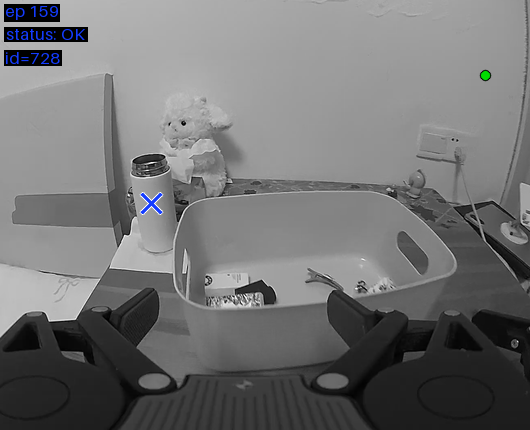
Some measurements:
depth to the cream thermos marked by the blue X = 43.7 cm
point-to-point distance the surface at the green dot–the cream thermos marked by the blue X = 90.2 cm
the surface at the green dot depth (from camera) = 62.0 cm
